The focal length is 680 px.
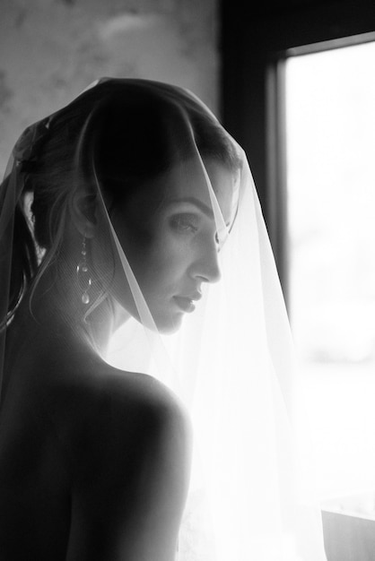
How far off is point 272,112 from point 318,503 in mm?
1235

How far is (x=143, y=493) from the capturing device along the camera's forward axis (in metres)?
0.56

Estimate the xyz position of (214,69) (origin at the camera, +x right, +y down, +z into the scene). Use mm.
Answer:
(76, -585, 1868)

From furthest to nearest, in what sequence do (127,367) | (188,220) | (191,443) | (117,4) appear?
(117,4) > (127,367) > (188,220) > (191,443)

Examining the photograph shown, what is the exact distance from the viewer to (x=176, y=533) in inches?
23.1

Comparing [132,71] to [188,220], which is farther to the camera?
[132,71]

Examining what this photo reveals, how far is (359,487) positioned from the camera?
1618 millimetres

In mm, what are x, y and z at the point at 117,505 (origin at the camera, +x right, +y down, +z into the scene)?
(-57, 186, 556)

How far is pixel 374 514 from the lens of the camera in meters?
1.36

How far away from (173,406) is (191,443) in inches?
1.6

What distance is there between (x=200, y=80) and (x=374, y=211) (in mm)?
590

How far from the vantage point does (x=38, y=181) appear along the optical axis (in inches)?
31.0

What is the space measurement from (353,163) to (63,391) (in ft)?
4.18

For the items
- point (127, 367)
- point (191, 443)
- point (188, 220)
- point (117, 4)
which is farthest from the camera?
point (117, 4)

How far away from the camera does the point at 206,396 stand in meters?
0.80

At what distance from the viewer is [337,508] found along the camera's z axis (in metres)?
1.34

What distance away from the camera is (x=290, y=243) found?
5.95 feet

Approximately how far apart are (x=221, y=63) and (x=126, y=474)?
1525 millimetres

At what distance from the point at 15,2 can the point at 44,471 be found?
43.2 inches

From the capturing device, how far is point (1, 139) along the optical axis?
1.38 m

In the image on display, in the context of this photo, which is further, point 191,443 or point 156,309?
point 156,309

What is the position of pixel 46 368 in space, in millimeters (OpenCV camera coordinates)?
(-135, 84, 643)

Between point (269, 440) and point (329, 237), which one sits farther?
point (329, 237)
